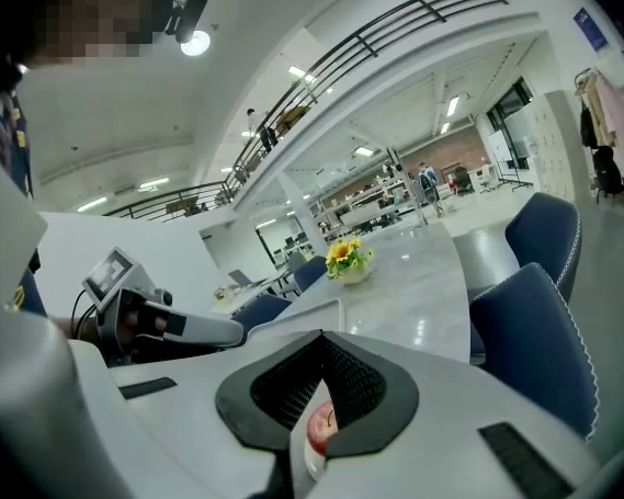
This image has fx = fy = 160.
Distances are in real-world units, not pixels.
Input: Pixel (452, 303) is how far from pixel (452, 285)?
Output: approx 0.07 metres
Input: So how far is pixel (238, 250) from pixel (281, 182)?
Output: ~2.78 metres
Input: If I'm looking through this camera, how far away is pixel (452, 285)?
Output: Its depth is about 0.34 metres.
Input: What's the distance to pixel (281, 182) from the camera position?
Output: The depth is 3.39 metres.
